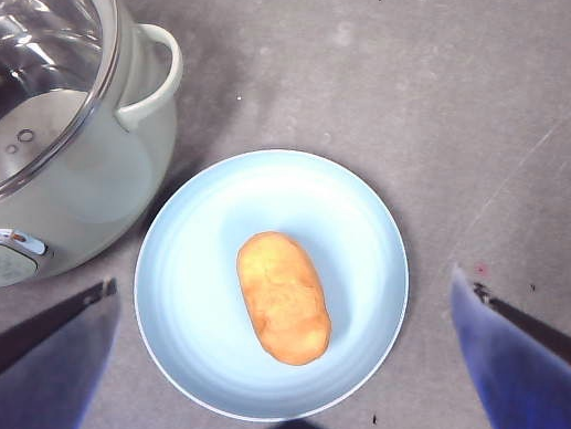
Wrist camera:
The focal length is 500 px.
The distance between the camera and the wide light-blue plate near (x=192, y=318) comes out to 376 mm.
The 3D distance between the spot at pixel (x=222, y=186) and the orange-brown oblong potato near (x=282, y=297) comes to 122 mm.
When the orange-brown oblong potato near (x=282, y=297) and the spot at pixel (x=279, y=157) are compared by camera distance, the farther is the spot at pixel (x=279, y=157).
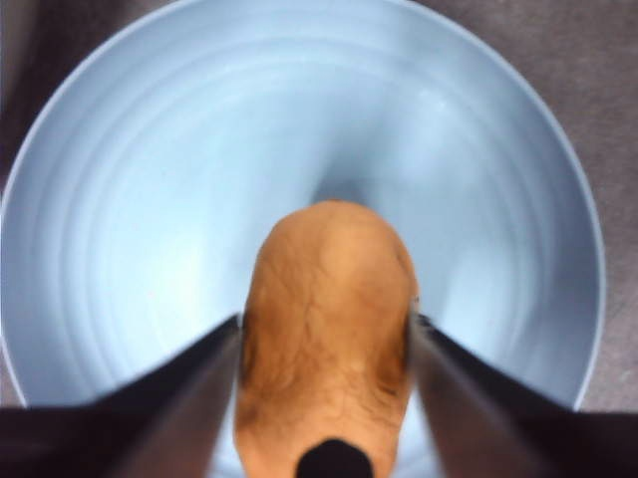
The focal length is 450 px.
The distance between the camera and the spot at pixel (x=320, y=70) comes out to 153 mm.
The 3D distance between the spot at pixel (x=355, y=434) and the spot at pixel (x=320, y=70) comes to 114 mm.
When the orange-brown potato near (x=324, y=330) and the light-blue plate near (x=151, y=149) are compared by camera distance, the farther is the light-blue plate.
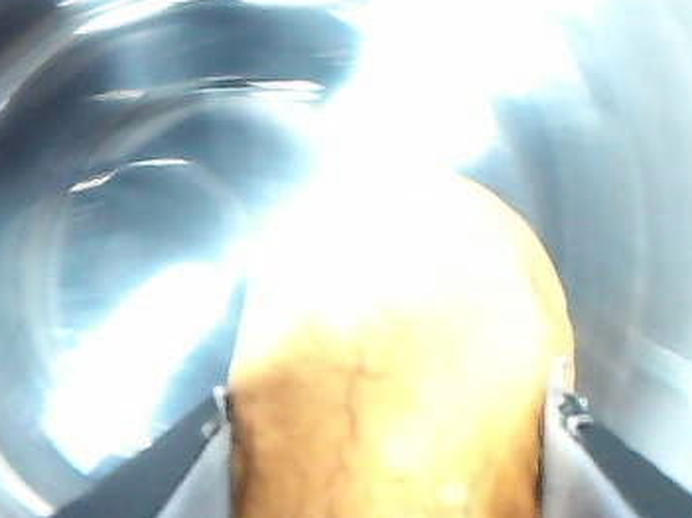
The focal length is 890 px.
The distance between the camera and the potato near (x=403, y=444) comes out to 117 mm.
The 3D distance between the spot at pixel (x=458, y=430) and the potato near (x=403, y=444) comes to 8 mm.
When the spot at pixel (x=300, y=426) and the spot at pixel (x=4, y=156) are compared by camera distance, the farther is the spot at pixel (x=4, y=156).
